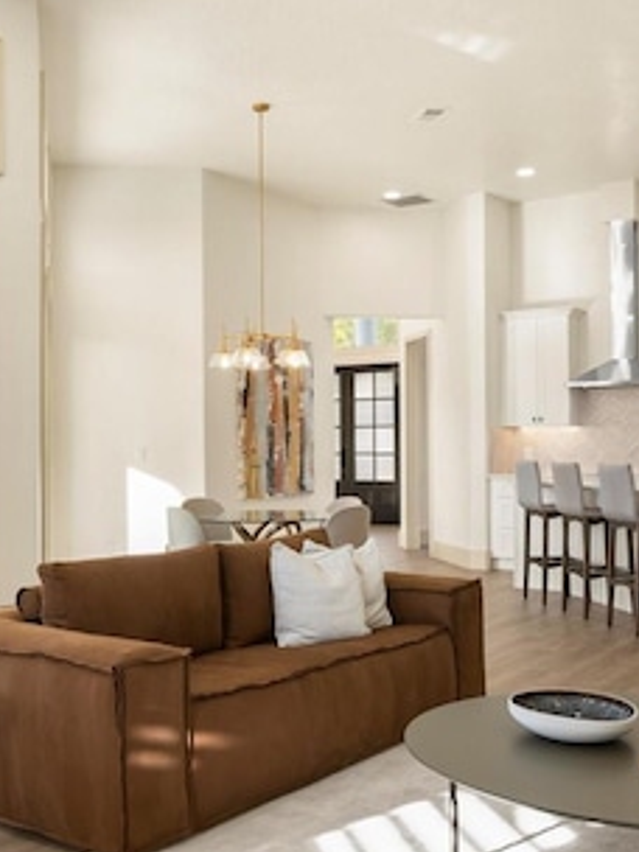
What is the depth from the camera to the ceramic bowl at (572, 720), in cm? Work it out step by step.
Opposite edges: (505, 703), (638, 718)
Physical size across the line of sight ≈ 39.1 cm
Apparent size = sqrt((638 - 505)^2 + (718 - 703)^2) = 134 px
Focal length ≈ 1060 px
Depth = focal length * physical size / apparent size = 1060 * 39.1 / 134 = 309.3 cm
